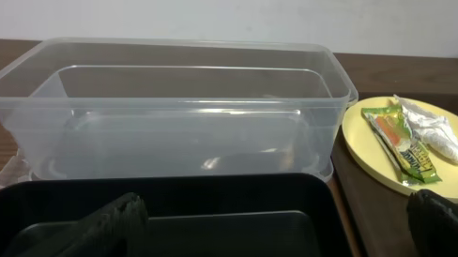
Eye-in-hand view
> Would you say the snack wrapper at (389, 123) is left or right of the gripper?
Right
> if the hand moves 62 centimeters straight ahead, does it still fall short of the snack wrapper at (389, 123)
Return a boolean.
False
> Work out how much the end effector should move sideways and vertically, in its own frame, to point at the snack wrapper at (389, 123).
15.1 centimeters right, 13.4 centimeters down
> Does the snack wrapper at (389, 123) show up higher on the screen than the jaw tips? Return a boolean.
True
